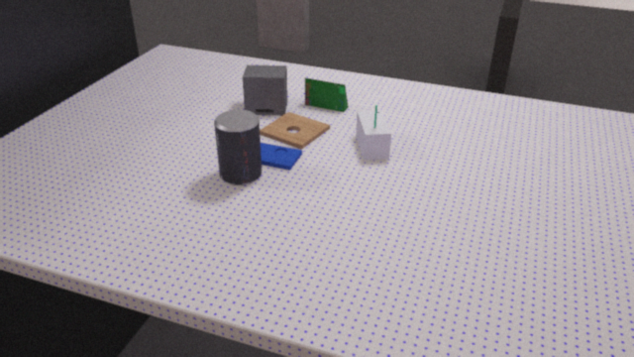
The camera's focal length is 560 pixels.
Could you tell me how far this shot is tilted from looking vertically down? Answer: About 57°.
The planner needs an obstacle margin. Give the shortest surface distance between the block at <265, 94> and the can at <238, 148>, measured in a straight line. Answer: About 19.1 centimeters.
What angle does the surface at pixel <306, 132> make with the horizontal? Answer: About 0°.
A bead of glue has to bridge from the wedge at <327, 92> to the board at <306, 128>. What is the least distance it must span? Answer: About 6.0 centimeters.
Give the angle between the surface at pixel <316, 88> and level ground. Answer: About 90°.
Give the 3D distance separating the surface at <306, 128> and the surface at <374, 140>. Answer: About 16.2 centimeters.
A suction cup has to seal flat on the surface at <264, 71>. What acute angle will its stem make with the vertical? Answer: About 0°.
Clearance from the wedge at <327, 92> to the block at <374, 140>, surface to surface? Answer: About 10.0 centimeters.
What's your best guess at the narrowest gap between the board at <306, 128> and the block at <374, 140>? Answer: About 5.6 centimeters.
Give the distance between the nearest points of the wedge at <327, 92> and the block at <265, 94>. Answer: About 3.8 centimeters.
